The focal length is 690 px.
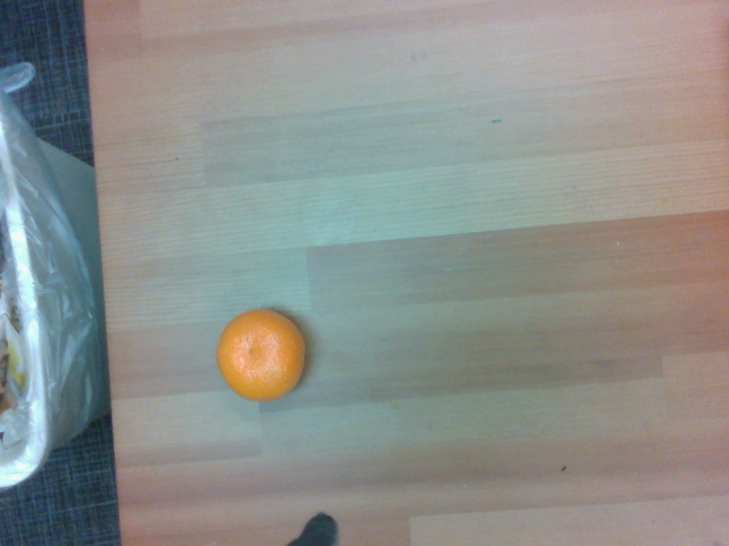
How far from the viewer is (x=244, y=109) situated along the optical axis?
0.442 meters

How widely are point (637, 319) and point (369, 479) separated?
197 millimetres

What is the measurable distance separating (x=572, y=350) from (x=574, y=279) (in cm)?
4.5

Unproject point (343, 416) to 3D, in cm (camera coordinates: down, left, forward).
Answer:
(9.6, 1.4, 44.2)

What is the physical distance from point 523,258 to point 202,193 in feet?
0.683

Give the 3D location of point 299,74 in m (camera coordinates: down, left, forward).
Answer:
(-0.123, 0.043, 0.442)

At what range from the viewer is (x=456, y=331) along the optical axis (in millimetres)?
439

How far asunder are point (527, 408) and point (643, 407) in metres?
0.071

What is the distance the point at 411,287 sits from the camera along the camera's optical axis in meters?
0.439

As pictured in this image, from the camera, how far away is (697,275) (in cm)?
43.7

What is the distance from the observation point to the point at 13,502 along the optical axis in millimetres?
1041

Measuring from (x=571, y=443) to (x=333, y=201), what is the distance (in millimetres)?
214

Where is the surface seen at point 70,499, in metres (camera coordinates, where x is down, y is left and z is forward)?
(0.348, 0.440, 1.038)

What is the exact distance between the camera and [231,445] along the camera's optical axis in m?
0.443

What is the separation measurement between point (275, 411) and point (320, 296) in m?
0.079

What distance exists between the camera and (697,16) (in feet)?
1.444

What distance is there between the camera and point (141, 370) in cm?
44.5

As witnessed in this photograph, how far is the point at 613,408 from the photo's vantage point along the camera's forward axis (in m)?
0.438
